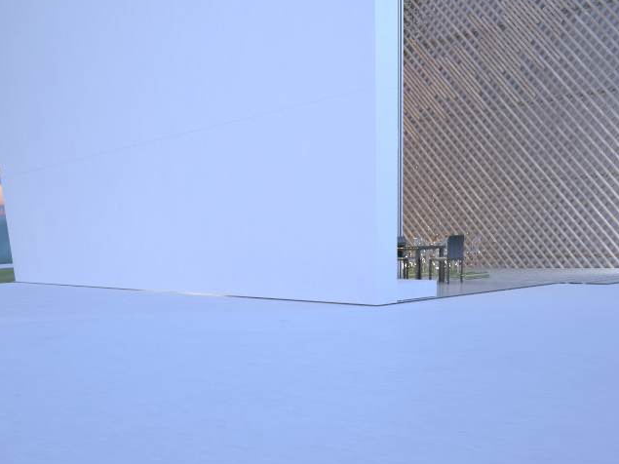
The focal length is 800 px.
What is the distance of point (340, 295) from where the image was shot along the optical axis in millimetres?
6107

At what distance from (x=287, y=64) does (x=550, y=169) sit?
12.7ft

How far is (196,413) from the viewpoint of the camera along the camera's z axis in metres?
2.53

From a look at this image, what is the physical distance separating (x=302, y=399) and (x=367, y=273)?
3222 mm

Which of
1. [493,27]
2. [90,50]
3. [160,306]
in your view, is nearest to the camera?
[160,306]

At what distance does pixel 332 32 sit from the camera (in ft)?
20.1

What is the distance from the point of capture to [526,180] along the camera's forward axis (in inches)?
374

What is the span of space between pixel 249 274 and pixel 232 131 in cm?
113

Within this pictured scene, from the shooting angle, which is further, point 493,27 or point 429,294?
point 493,27

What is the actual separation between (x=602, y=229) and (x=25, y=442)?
7.62 metres

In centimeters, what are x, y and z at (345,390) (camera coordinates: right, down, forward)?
(13, 54, 282)

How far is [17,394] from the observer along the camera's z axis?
300 cm

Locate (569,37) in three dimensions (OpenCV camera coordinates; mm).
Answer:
(2575, -1796, 9140)

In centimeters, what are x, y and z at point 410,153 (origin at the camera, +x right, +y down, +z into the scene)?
(122, -87, 1058)

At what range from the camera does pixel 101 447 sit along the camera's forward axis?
2135 millimetres

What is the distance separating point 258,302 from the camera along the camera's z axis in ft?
21.5

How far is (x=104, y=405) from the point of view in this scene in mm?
2727

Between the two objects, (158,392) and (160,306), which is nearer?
(158,392)

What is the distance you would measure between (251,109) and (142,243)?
7.54 ft

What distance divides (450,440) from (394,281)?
12.6 ft

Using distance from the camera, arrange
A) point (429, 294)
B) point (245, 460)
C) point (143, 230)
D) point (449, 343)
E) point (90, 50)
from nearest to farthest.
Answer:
point (245, 460), point (449, 343), point (429, 294), point (143, 230), point (90, 50)

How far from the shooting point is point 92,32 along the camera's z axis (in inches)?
357

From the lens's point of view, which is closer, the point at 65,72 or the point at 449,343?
the point at 449,343
